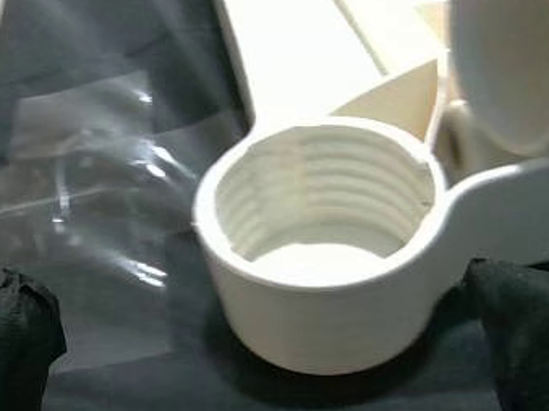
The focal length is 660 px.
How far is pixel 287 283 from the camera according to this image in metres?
0.146

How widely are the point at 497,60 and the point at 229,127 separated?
10.1cm

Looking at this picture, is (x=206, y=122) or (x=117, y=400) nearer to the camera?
(x=117, y=400)

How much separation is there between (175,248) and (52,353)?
0.338 feet

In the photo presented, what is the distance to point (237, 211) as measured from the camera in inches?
7.42

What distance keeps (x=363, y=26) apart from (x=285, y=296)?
0.159m

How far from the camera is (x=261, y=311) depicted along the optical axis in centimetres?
15.4

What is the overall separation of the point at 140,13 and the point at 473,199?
203 millimetres

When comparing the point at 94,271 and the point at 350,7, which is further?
the point at 350,7

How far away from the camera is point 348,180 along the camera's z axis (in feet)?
0.624

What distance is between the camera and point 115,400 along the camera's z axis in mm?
160

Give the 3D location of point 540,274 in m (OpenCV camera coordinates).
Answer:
(0.037, 0.010, 0.095)

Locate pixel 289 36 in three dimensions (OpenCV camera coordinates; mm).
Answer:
(6, -71, 286)

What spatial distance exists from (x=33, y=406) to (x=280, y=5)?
252mm

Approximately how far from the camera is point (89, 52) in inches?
11.32

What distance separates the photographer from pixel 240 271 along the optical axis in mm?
150

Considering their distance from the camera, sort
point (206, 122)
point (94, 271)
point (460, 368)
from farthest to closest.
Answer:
point (206, 122), point (94, 271), point (460, 368)

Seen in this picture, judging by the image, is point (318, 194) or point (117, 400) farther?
point (318, 194)

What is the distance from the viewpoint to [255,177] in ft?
0.620

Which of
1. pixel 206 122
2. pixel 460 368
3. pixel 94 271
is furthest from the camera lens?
pixel 206 122

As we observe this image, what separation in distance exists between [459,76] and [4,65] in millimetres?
208

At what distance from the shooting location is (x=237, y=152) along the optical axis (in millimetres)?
184

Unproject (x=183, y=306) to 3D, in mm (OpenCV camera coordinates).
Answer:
(-25, 28, 180)
